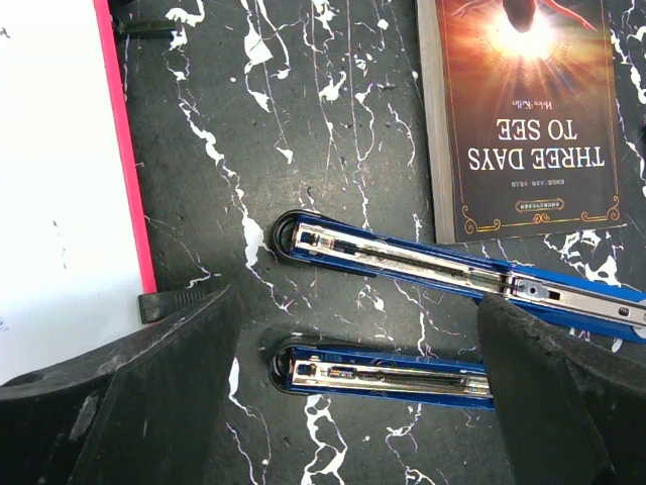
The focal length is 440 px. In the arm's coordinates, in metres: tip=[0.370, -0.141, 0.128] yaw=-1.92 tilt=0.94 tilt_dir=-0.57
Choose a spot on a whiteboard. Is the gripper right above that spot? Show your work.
Whiteboard: pixel (24, 182)
Going straight down, the gripper lands at: (305, 282)
Error right in the picture ≈ -0.117 m
Error up in the picture ≈ 0.043 m
Picture right, in the arm's axes = (cos(yaw), sin(yaw)) = (cos(-1.92), sin(-1.92)) = (-0.342, -0.940)
Picture up, in the arm's axes = (-sin(yaw), cos(yaw)) = (0.940, -0.342)
Move = error right × picture right + error up × picture up = -0.117 × (-0.342, -0.940) + 0.043 × (0.940, -0.342) = (0.080, 0.095) m
New position = tip + move = (0.370, -0.141) + (0.080, 0.095) = (0.450, -0.046) m
Distance to move = √(0.080² + 0.095²) = 0.124 m
Lined up (within 0.02 m)? 0.124 ≥ 0.02, so no
